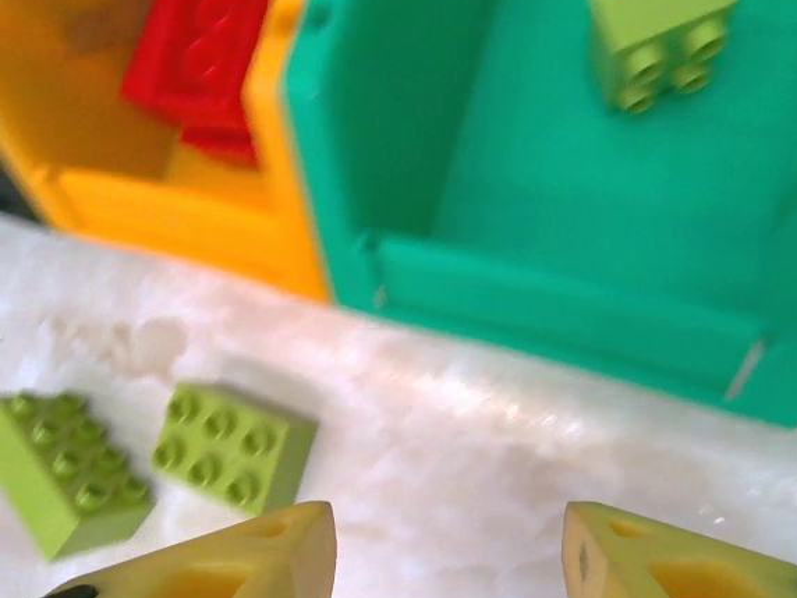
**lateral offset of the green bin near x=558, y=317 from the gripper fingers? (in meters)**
The sideways correction needed to align the end effector with the green bin near x=558, y=317 is 0.026 m to the right.

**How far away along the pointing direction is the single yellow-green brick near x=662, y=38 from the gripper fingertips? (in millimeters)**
The fingertips would come level with the single yellow-green brick near x=662, y=38 after a forward move of 87 mm.

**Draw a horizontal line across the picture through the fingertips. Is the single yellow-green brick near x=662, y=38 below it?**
No.

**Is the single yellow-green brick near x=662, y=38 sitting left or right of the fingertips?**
To line up with the single yellow-green brick near x=662, y=38, the gripper must shift right.

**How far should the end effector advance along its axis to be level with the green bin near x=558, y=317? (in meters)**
Moving straight along its axis, the tool tip reaches the level of the green bin near x=558, y=317 after 0.049 m.

